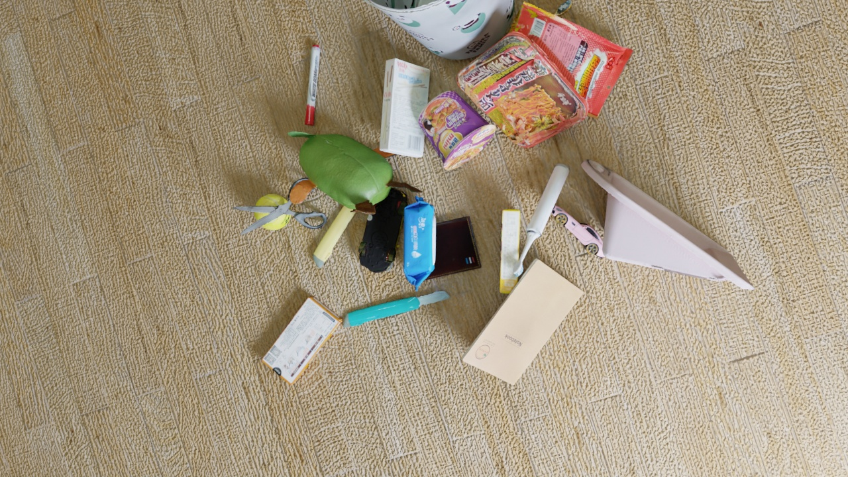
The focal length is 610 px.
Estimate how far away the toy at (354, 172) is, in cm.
104.2
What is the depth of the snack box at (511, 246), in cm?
103.7
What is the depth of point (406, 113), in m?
1.045
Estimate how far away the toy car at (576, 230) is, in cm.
103.7
